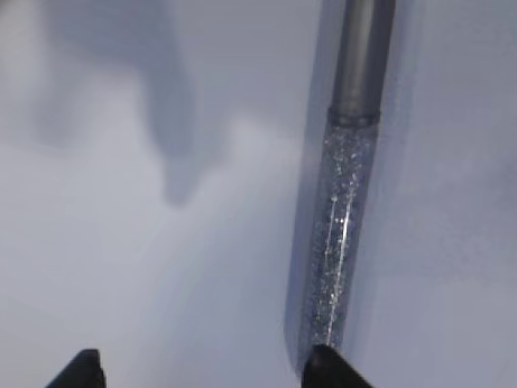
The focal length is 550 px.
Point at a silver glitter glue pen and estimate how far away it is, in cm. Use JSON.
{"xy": [350, 142], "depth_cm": 14.7}
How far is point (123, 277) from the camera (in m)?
0.186
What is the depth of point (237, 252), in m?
0.178
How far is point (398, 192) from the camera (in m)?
0.164
